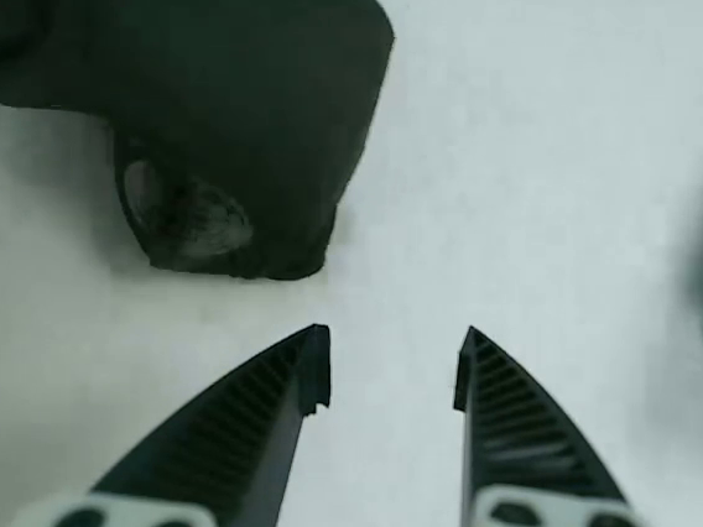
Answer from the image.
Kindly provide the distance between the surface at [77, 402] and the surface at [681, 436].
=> I'd say 8 inches.
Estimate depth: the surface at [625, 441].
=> Approximately 7 inches.
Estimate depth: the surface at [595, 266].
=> Its depth is about 7 inches.
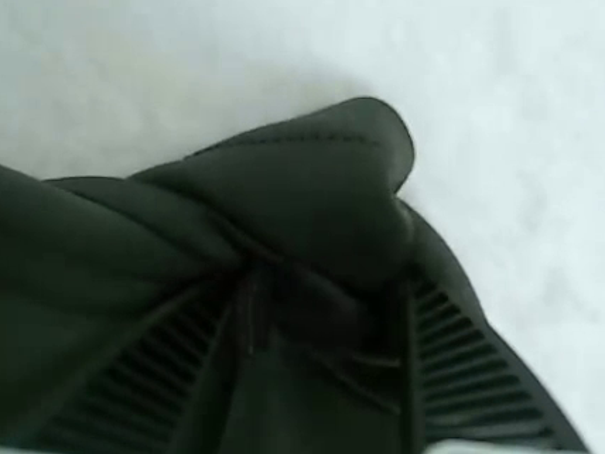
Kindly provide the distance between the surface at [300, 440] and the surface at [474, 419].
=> I'd say 2 inches.
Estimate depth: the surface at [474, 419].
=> Approximately 3 inches.
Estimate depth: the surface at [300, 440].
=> Its depth is about 5 inches.
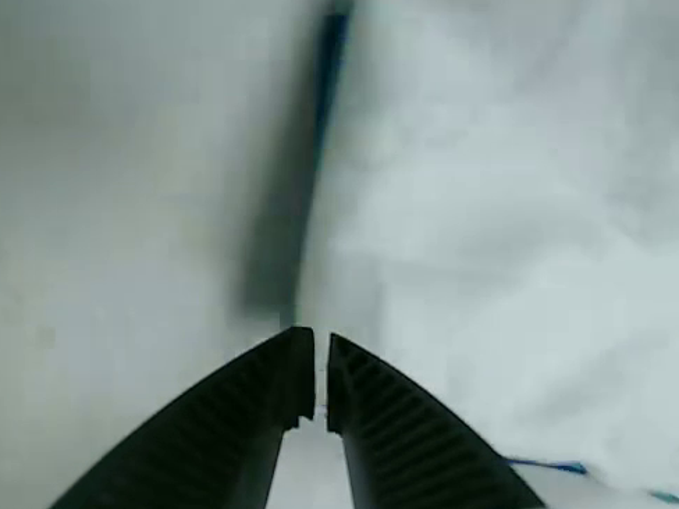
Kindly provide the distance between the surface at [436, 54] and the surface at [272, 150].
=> I'd say 3 inches.
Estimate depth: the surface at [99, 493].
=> Approximately 3 inches.
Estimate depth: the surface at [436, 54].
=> Its depth is about 9 inches.
